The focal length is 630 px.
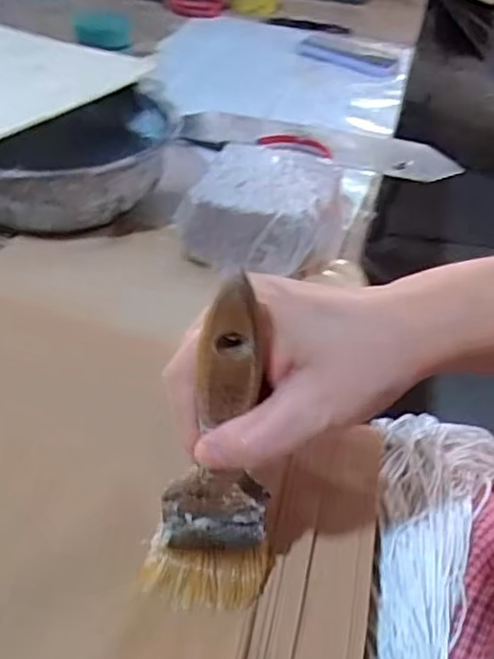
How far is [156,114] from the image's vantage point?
0.643 meters

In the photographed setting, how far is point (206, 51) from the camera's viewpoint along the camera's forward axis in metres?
0.990

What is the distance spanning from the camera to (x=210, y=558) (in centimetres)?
29.5

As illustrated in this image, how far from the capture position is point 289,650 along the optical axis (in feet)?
0.968

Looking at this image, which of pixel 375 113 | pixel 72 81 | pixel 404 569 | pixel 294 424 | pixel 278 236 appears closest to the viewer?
pixel 294 424

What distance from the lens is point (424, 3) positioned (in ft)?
4.561

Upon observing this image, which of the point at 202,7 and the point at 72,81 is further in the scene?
the point at 202,7

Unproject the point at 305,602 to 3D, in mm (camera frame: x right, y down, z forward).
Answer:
(30, 139, 313)

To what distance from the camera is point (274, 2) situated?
123.4 centimetres

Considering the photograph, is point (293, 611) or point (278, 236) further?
point (278, 236)

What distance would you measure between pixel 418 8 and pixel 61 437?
128.7 centimetres

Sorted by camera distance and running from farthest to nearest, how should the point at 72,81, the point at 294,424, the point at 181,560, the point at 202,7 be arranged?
the point at 202,7, the point at 72,81, the point at 181,560, the point at 294,424

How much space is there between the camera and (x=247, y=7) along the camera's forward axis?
3.978 ft

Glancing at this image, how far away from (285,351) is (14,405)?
27.3cm

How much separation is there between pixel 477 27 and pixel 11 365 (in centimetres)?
144.0

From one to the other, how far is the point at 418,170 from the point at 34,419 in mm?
511

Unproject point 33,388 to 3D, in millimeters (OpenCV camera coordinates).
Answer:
(-143, 41, 442)

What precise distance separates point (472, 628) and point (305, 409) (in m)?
0.210

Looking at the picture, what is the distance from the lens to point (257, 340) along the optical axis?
22.2 cm

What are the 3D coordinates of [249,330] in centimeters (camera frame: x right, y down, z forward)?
(0.1, 0.1, 21.6)

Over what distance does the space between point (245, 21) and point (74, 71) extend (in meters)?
0.594

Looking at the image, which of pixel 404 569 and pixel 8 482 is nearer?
pixel 404 569

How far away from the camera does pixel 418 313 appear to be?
9.96 inches
